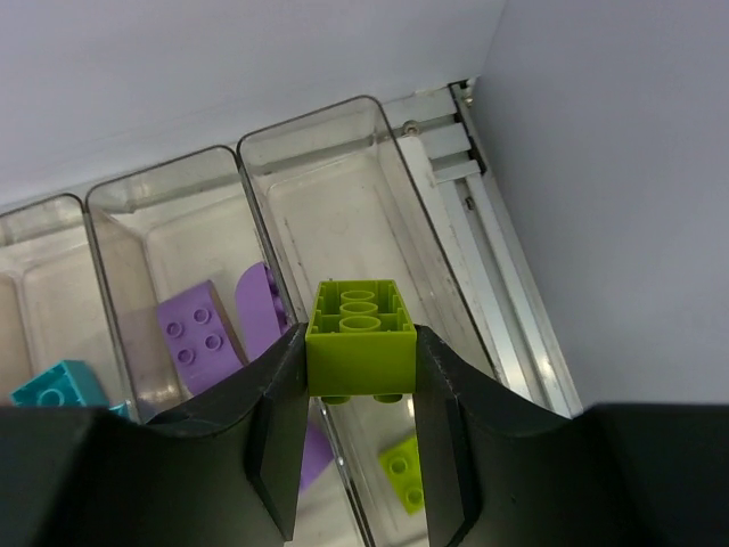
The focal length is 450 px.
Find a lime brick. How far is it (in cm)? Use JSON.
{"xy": [360, 339], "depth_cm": 12.4}
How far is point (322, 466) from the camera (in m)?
0.211
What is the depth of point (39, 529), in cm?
3.1
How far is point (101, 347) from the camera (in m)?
0.260
